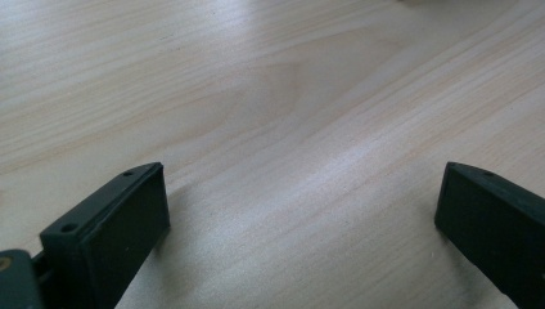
[INFO] pixel <264, 34> z-depth (mm): 140
[INFO] range to pixel <247, 67> (mm): 130
[INFO] distant one of pixel <418, 195>, pixel <187, 39>: pixel <187, 39>
[INFO] farthest of pixel <203, 104> and pixel <216, 236>: pixel <203, 104>
[INFO] line length pixel <203, 104> to pixel <247, 67> (mm): 28
[INFO] range pixel <418, 195> to pixel <264, 34> (mm): 102
